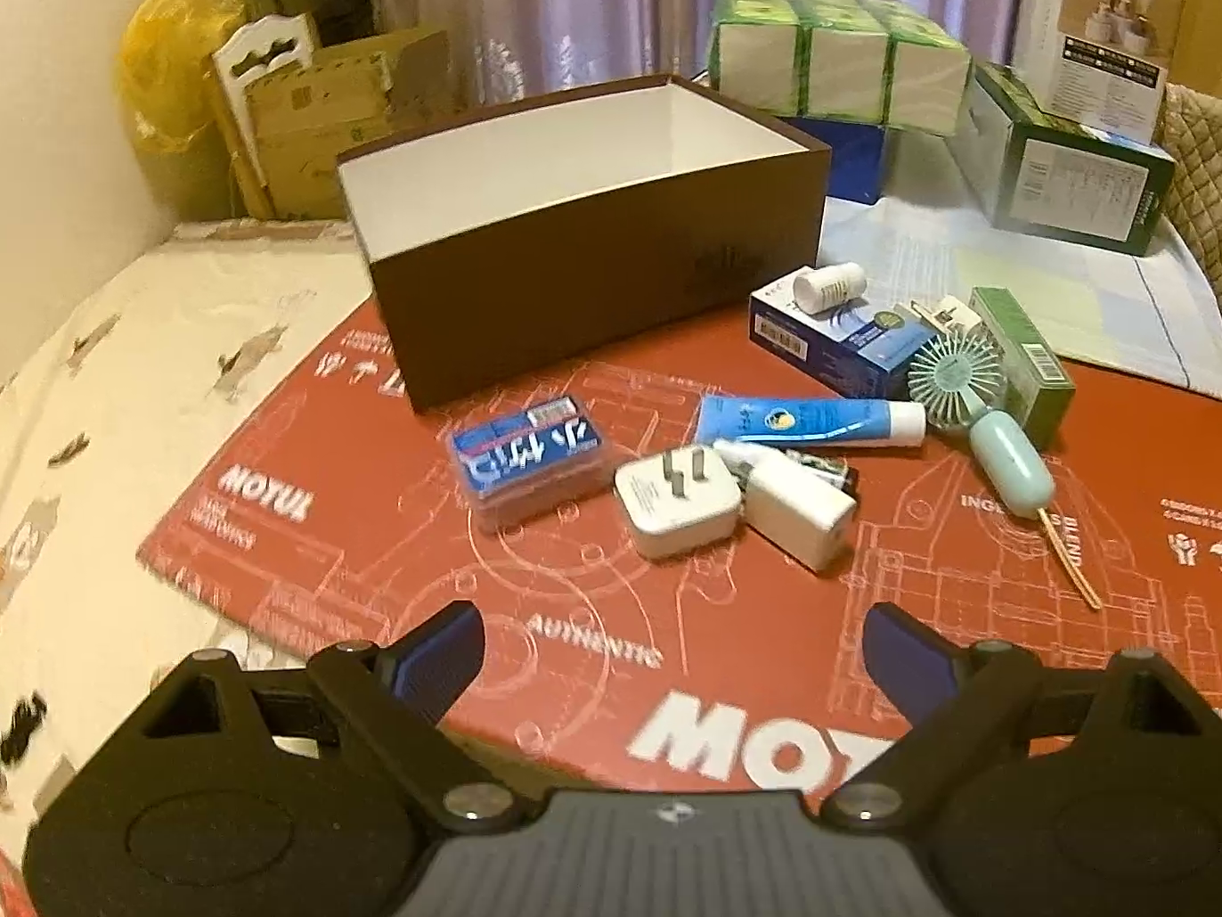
Query: What would a ruler say the blue label at (515, 447) is, lengthwise? In mm, please. Tell me briefly.
Result: Probably 75 mm.
Query: Can you tell whether the white plug adapter at (679, 495) is broader than 40 mm? Yes or no?
Result: yes
Query: Tell me the distance from the viewpoint to the blue label at (515, 447). In mm, please. Tell me briefly.
Result: Roughly 359 mm.
Query: If I'm looking through this camera, how far away is the cardboard box at (540, 230)? In mm, please. Tell me briefly.
Result: 385 mm.
Query: What's the camera depth reading for the white plug adapter at (679, 495)? In mm, please. Tell me briefly.
Result: 342 mm, roughly.
